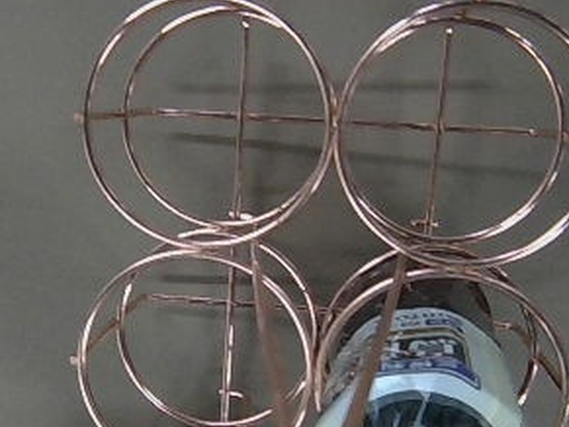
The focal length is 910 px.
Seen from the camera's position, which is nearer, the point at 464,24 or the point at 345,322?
the point at 345,322

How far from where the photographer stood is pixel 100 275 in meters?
0.447

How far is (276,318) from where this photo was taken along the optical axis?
1.457ft

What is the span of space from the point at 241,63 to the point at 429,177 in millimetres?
104

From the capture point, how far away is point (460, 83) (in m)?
0.440

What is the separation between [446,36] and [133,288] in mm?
190

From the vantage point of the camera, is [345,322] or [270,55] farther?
[270,55]

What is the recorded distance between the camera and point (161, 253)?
43.3 centimetres

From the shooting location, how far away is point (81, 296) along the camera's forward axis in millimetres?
447

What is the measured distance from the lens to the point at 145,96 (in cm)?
43.9

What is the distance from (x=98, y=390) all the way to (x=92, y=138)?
0.415ft

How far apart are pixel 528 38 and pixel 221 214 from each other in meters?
0.163

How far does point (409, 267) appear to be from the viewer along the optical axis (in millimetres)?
421

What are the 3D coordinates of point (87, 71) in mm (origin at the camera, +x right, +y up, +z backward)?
(-95, 68, -438)

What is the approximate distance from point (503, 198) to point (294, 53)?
0.120 metres

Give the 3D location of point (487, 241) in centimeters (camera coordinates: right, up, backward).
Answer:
(9.6, -1.4, -44.5)

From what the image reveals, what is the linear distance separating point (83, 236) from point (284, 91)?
0.120 meters

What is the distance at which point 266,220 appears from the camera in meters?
0.431

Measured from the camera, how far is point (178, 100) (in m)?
0.439

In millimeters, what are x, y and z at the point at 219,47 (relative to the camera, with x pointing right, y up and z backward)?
(-31, 78, -437)
